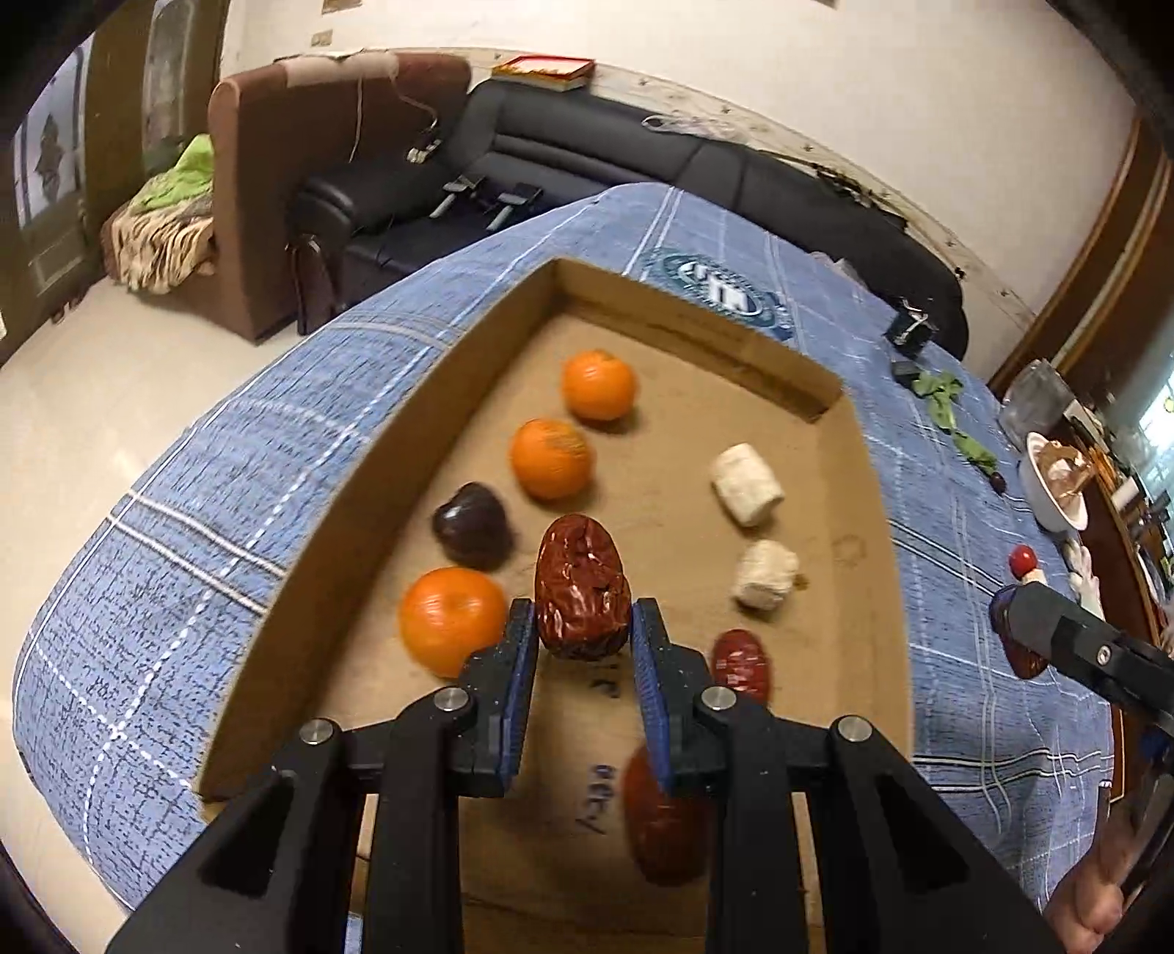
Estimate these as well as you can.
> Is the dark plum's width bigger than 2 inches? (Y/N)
N
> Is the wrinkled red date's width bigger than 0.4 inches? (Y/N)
Y
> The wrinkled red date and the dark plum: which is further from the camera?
dark plum
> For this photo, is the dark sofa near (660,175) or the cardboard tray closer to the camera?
cardboard tray
